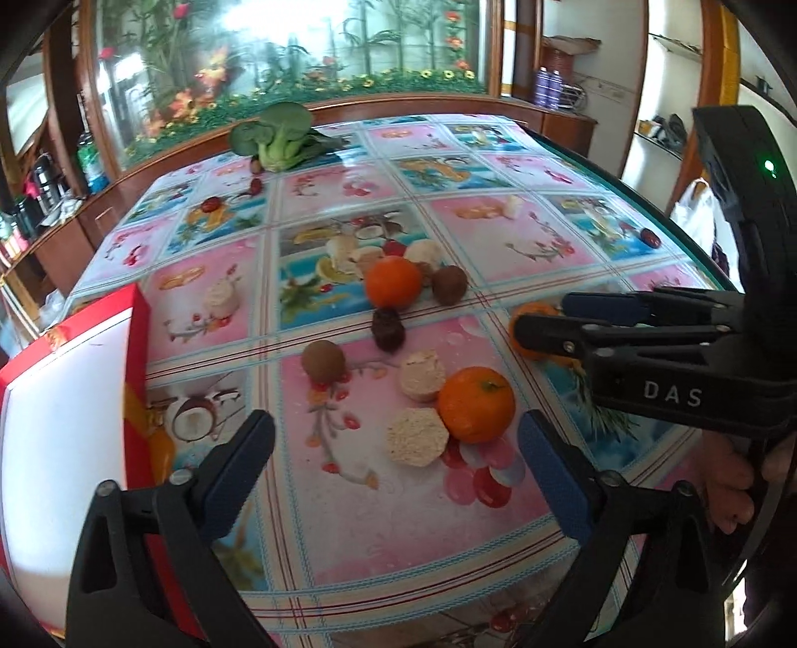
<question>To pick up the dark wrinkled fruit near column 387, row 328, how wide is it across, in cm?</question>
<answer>That'd be about 1.9cm.</answer>
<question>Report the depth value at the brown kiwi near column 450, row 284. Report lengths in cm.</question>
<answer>The depth is 18.2cm.</answer>
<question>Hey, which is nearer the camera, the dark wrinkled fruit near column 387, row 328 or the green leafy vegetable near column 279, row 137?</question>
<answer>The nearer one is the dark wrinkled fruit.</answer>
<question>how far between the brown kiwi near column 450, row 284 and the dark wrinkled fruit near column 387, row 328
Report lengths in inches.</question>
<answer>Somewhere around 1.9in.</answer>
